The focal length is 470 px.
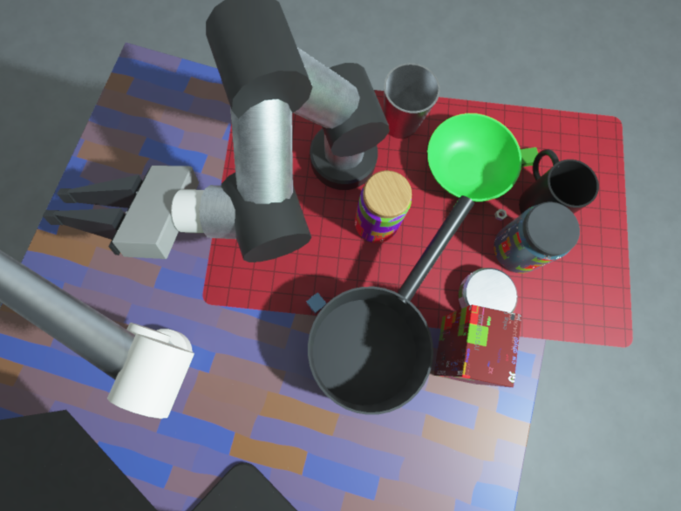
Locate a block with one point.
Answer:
(316,303)

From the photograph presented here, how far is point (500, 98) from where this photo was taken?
1.708 metres

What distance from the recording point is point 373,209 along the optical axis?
25.05 inches

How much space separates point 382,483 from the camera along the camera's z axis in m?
0.681

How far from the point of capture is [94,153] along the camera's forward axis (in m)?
0.783

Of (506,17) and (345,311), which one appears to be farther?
(506,17)

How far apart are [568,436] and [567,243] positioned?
1046 millimetres

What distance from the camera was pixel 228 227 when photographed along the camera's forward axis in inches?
21.58

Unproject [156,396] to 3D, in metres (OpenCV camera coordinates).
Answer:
(-0.154, 0.118, 0.393)

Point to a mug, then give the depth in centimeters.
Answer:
(563,183), 76.6 centimeters

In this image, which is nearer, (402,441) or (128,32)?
(402,441)

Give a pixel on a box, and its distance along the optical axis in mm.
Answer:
[479,346], 585 mm

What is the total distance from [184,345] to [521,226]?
516 millimetres

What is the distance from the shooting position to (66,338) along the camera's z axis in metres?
0.425

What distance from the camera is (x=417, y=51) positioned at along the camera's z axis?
174.0 cm

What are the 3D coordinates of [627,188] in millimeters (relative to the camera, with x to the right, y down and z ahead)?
(1002, -233, 1644)

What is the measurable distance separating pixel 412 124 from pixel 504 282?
287 millimetres

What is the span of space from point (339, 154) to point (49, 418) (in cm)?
47.5

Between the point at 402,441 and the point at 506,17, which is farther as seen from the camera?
the point at 506,17

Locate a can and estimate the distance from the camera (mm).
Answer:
[488, 290], 720 mm

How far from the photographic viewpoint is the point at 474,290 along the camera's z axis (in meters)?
0.719
